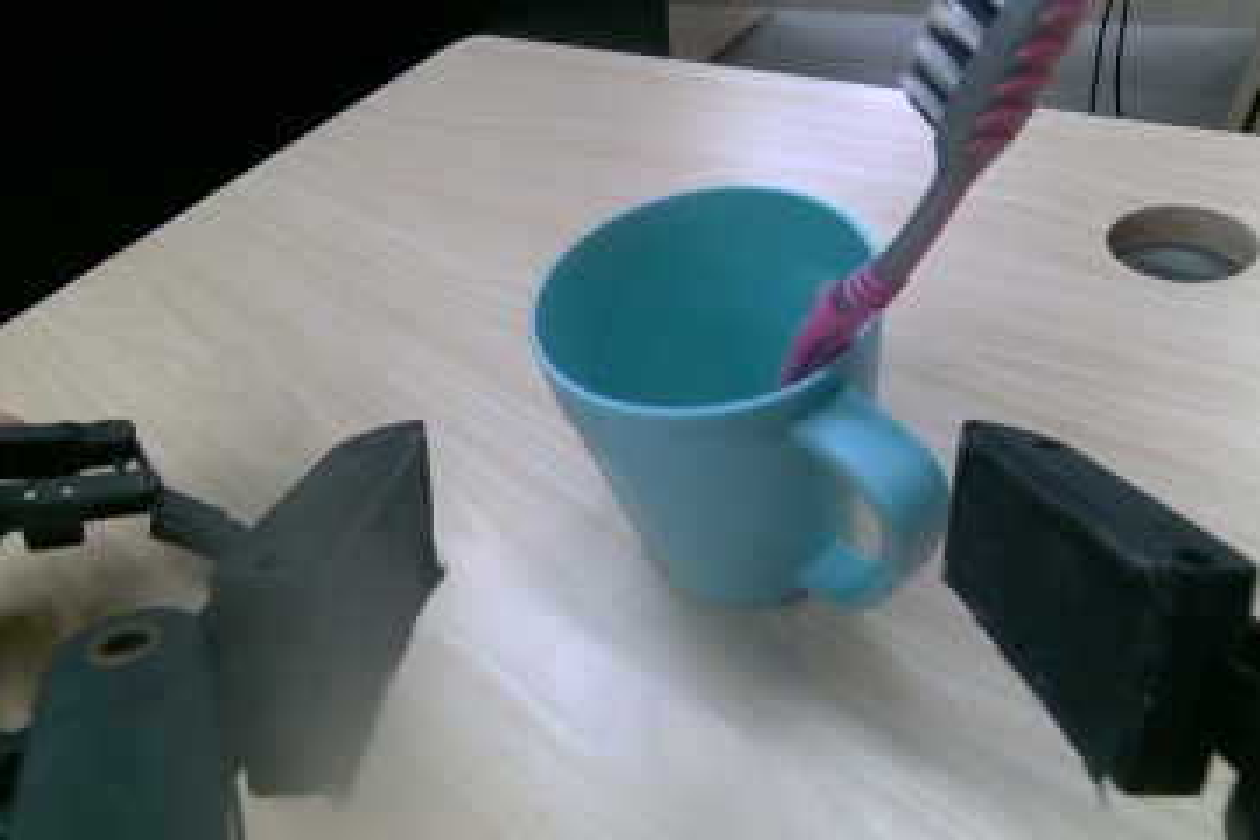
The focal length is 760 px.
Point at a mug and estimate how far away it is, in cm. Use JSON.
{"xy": [722, 421], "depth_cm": 15.9}
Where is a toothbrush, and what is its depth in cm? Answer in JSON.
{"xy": [936, 194], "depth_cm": 11.4}
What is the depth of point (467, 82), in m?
0.575
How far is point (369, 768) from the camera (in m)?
0.228
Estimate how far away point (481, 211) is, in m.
0.440
